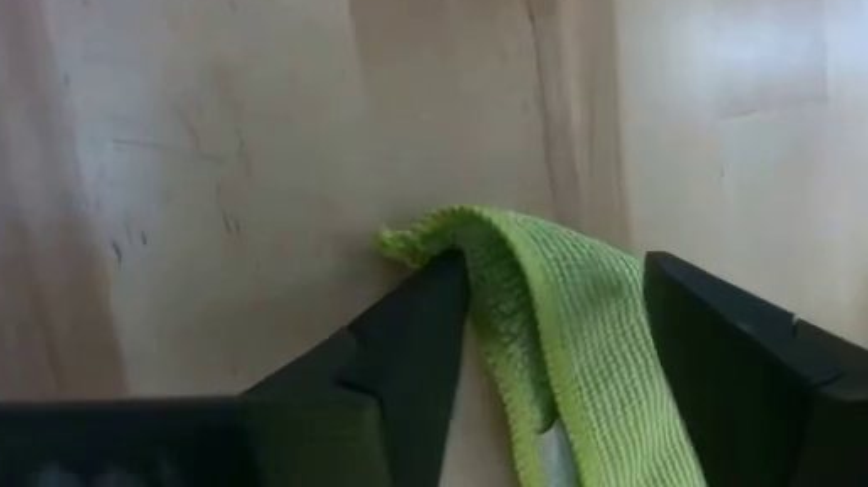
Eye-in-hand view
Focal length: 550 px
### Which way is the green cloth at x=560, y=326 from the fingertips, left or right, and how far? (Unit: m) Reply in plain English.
0.002 m to the left, roughly.

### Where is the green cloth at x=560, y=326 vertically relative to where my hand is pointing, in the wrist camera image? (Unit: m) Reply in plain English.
Offset is 0.007 m down.

